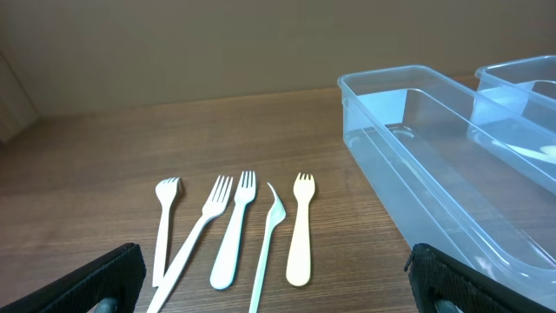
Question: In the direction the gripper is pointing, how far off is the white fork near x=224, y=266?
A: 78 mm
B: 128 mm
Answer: B: 128 mm

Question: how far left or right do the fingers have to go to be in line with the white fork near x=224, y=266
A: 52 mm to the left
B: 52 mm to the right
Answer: A: 52 mm to the left

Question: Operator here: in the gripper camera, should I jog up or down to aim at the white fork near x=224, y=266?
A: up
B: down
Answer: B: down

